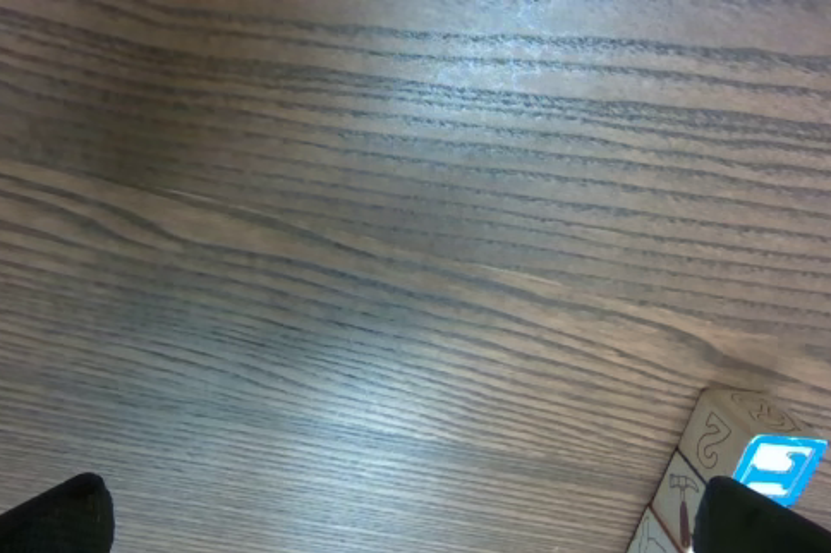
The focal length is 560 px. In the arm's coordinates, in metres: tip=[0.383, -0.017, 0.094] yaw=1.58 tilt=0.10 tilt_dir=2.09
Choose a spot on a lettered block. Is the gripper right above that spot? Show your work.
Lettered block: pixel (749, 443)
Going straight down, the gripper lands at: (367, 291)
Offset right in the image: about 0.131 m
Offset up in the image: about -0.048 m
Image right, in the arm's axes = (cos(yaw), sin(yaw)) = (cos(1.58), sin(1.58)) = (-0.009, 1.000)
Image up, in the arm's axes = (-sin(yaw), cos(yaw)) = (-1.000, -0.009)
Move = offset right * image right + offset up * image up = 0.131 * (-0.009, 1.000) + (-0.048) * (-1.000, -0.009) = (0.047, 0.131) m
Target = tip + move = (0.383, -0.017) + (0.047, 0.131) = (0.430, 0.114) m
Length of the move = sqrt(0.047^2 + 0.131^2) = 0.139 m
Lined up (within 0.02 m)? 0.139 >= 0.02, so no
